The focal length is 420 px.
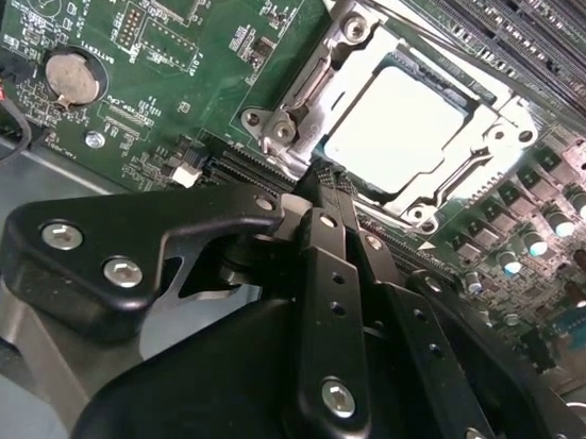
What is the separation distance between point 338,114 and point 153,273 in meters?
0.107

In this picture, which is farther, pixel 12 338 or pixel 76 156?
pixel 76 156

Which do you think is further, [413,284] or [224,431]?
[413,284]

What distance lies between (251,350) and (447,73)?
0.412 feet

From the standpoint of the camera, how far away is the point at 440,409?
0.069 meters

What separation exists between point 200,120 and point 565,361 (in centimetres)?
22.1

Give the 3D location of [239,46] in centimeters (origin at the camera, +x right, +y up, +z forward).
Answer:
(-1.9, 6.3, 15.3)

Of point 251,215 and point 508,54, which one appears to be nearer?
point 251,215

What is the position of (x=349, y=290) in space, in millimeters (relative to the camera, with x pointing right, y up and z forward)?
(12, -15, 90)

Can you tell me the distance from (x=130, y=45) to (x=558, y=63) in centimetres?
15.6

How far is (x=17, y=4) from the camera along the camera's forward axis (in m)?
0.149

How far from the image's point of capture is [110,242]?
0.075 meters

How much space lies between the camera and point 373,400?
7.4 cm

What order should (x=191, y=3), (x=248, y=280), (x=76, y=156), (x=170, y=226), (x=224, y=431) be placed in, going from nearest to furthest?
(x=224, y=431) → (x=170, y=226) → (x=248, y=280) → (x=191, y=3) → (x=76, y=156)

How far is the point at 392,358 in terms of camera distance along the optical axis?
3.37 inches

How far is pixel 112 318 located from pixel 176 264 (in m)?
0.028

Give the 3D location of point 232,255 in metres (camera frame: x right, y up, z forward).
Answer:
(-0.015, -0.009, 0.108)

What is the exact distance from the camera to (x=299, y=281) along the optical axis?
9.3 cm

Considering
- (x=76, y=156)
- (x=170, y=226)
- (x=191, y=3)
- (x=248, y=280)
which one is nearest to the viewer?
(x=170, y=226)

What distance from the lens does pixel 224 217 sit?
3.85 inches

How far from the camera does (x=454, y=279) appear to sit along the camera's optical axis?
212mm

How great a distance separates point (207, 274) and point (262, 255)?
0.049 feet

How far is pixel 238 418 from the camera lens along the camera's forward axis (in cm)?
6.1
